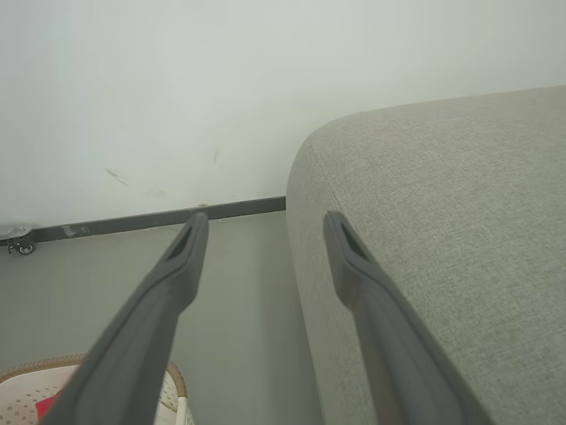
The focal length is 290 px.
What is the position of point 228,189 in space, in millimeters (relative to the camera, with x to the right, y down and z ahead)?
(-149, -64, 801)

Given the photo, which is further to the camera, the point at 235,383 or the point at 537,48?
the point at 537,48

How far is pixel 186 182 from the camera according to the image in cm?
76.8

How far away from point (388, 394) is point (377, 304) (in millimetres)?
21

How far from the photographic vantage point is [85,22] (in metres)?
0.527

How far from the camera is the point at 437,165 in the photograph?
28.1cm

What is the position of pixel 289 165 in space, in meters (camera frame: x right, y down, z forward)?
(0.019, -0.125, 0.785)

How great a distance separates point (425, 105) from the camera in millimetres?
429

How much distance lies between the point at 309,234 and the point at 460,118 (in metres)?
0.215

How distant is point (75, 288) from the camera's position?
2.144 ft

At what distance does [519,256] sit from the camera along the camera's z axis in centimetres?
19.4

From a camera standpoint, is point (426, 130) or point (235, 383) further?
point (235, 383)

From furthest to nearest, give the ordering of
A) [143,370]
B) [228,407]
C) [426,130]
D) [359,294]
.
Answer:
[228,407], [426,130], [359,294], [143,370]

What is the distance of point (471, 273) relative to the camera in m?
0.194

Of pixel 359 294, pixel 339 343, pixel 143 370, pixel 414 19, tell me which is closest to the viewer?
pixel 143 370

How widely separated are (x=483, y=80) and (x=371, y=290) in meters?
0.833

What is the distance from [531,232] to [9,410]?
0.631 metres

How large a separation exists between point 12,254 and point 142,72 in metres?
0.675

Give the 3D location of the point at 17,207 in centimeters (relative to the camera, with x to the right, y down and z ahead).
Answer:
(-74.6, -1.9, 72.9)

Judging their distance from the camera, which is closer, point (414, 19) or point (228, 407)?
point (228, 407)

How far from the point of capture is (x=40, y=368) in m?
0.353

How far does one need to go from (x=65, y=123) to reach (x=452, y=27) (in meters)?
0.863

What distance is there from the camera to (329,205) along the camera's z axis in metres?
0.311
